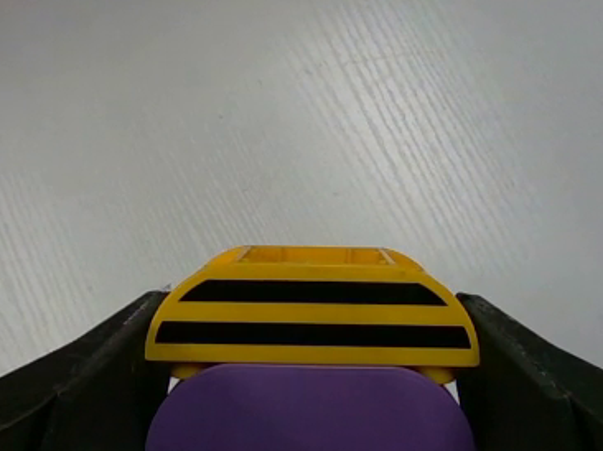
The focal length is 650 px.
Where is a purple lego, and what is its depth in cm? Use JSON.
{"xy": [274, 417], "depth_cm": 11.7}
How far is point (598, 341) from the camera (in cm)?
29.6
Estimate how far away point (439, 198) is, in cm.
31.2
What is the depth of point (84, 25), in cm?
33.6
